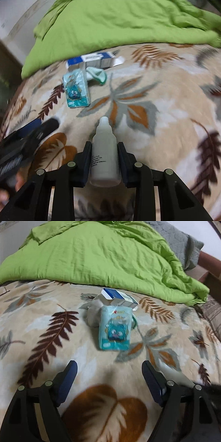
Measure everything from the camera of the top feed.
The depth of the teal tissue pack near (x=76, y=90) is 0.197 meters.
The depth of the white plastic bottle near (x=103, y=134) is 0.113 meters.
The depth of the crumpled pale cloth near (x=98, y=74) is 0.212 meters.
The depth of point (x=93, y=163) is 0.091 meters.
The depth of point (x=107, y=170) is 0.083 meters.
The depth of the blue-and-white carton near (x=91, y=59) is 0.212 meters.
